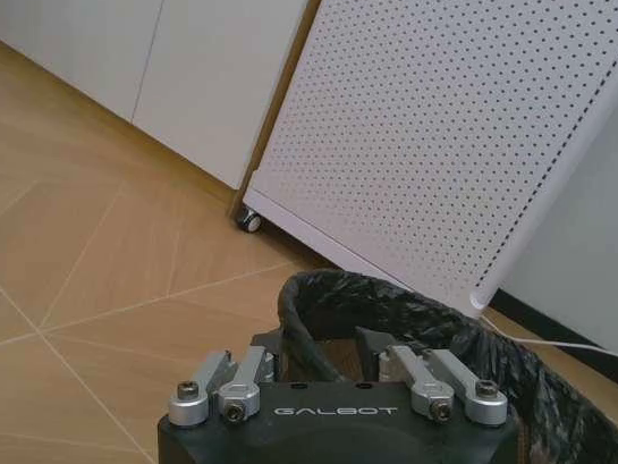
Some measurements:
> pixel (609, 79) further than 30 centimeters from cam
Yes.
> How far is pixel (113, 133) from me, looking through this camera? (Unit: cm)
Around 129.6 centimeters.
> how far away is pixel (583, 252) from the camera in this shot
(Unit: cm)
Around 112.5 centimeters.
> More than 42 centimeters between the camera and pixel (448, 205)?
Yes.
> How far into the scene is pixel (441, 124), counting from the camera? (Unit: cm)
Around 79.2 centimeters.
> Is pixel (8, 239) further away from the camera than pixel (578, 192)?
No.
